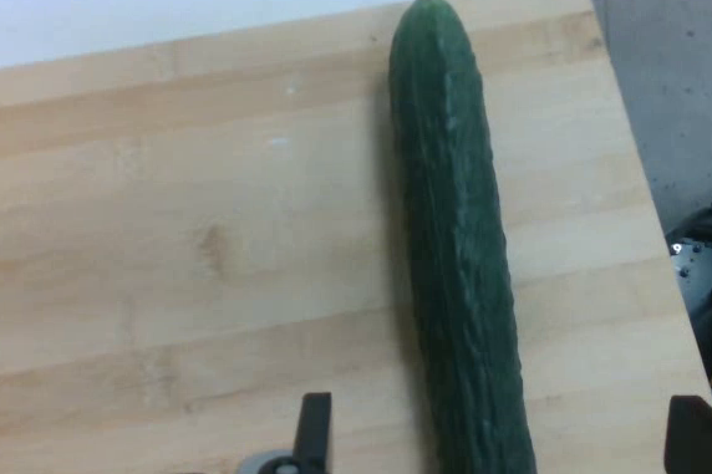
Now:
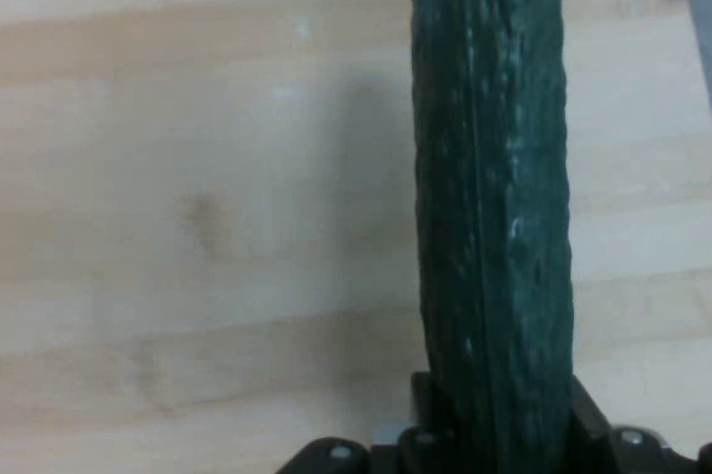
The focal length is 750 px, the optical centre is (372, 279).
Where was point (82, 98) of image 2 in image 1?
[111, 155]
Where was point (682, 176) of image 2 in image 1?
[611, 188]
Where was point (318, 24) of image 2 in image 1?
[301, 84]
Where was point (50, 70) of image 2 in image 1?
[84, 134]
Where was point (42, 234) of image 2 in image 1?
[81, 266]
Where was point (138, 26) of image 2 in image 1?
[155, 95]
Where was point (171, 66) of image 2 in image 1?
[182, 125]
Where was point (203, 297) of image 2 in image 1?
[215, 310]
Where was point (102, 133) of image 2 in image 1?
[128, 182]
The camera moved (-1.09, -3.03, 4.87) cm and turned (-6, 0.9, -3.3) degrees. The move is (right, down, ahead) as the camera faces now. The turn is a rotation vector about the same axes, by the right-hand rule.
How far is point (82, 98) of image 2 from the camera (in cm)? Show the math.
Match in image 1: (111, 155)
Lens distortion: small
With the camera's turn undone = (111, 155) rotated by (6, -0.9, 3.3) degrees = (101, 56)
Disparity in y = 56 - 98 = -42 px
Pixels from centre = 56 - 279 = -223 px
Depth = (focal length * move down - pixels from centre * move ahead) / disparity = (750 * (-3.03) - (-223) * 4.87) / (-42) = (-2272.5 - (-1086.01)) / (-42) = -1186.49 / (-42) = 28.2 cm
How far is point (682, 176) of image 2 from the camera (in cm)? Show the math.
Match in image 1: (611, 188)
Lens distortion: small
With the camera's turn undone = (611, 188) rotated by (6, -0.9, 3.3) degrees = (609, 122)
Disparity in x = 609 - 682 = -73 px
Pixels from centre = 609 - 372 = 237 px
Depth = (focal length * move right - pixels from centre * move ahead) / disparity = (750 * (-1.09) - 237 * 4.87) / (-73) = (-817.5 - 1154.19) / (-73) = -1971.69 / (-73) = 27.0 cm
